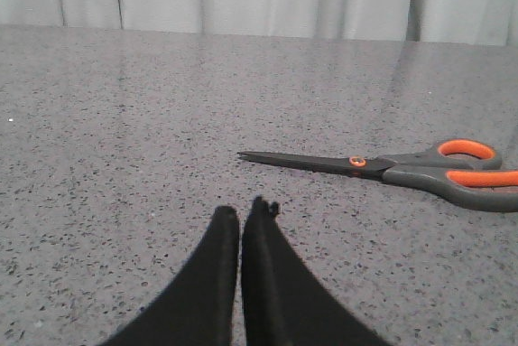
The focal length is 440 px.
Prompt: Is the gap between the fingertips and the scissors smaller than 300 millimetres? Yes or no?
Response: yes

